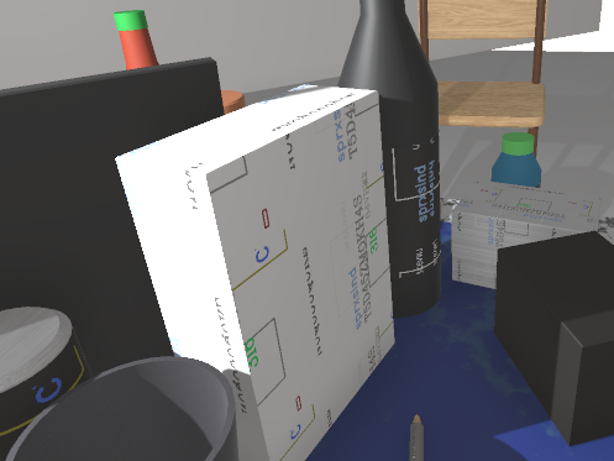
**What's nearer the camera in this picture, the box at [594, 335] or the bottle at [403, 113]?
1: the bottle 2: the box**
2

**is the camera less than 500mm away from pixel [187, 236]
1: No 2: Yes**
2

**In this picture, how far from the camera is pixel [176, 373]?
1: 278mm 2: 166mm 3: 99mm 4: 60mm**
1

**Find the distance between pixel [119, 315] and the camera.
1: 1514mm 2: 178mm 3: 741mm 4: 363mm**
4

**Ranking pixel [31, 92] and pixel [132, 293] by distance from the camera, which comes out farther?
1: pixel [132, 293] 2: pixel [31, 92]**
1

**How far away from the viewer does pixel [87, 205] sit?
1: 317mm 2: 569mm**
1

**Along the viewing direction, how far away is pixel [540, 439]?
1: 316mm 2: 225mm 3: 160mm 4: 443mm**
1

